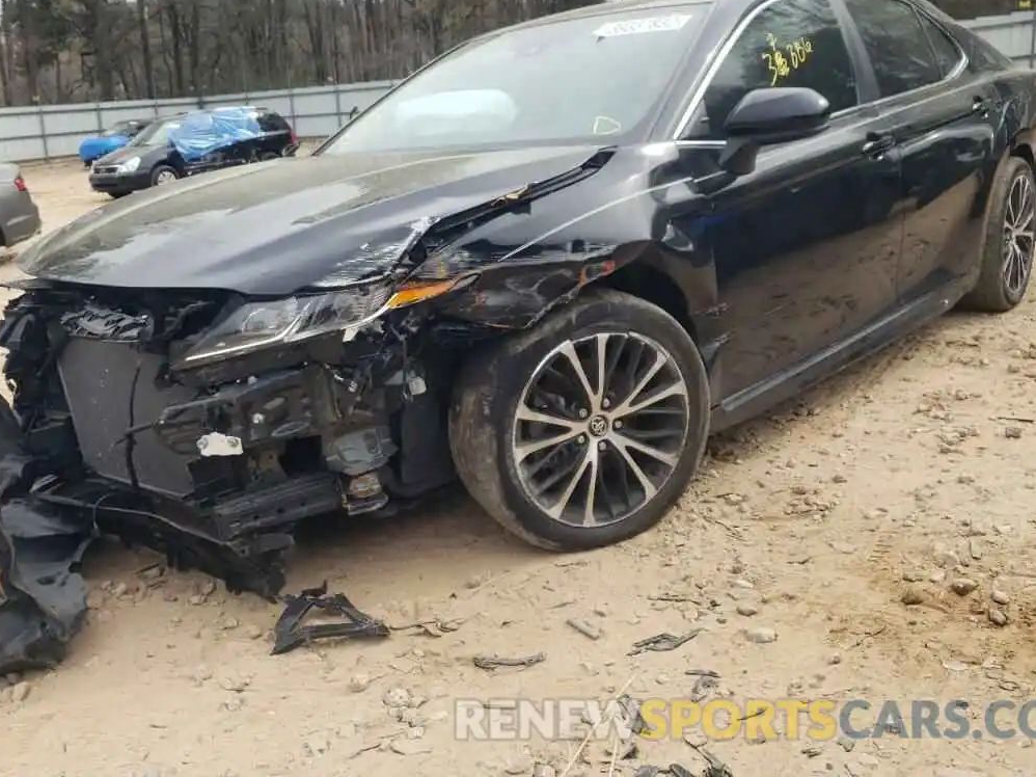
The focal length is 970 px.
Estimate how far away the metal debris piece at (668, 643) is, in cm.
240.0
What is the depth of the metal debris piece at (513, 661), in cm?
236.7
